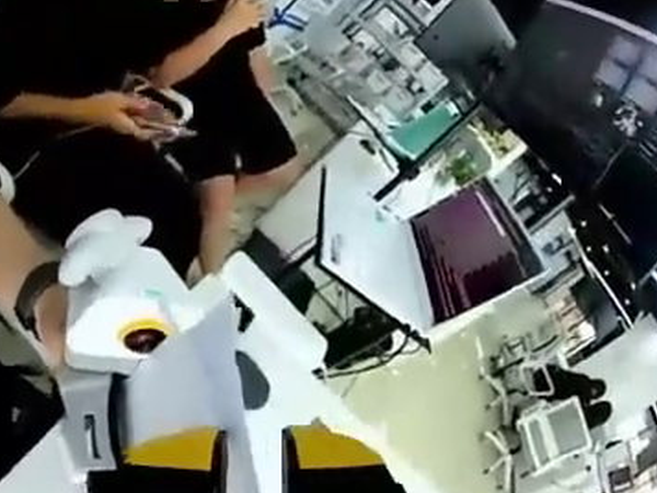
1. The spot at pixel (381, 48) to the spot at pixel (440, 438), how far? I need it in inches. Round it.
167 in
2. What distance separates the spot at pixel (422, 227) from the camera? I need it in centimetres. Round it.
87 cm
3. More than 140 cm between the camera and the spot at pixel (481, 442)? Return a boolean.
true
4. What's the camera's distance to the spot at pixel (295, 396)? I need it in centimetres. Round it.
55 cm
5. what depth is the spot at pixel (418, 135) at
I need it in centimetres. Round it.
140 cm
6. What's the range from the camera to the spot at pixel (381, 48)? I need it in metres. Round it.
4.38 m
